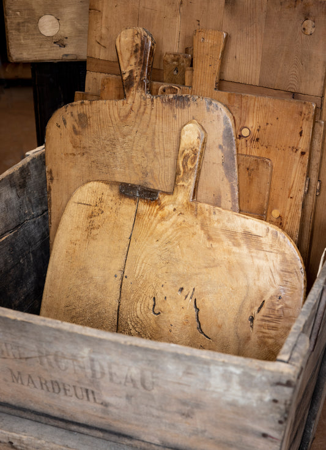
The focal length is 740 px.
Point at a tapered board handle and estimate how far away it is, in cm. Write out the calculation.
Location: (189, 161)
Opposite edges: (183, 202), (195, 120)
Apparent span = sqrt((195 - 183)**2 + (202 - 120)**2) = 83 px
Real span ~ 13.5 cm
Depth = focal length * real span / apparent span = 740 * 13.5 / 83 = 120.4 cm
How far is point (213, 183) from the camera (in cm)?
123.0
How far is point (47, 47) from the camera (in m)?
1.555
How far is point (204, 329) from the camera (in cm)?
119.7
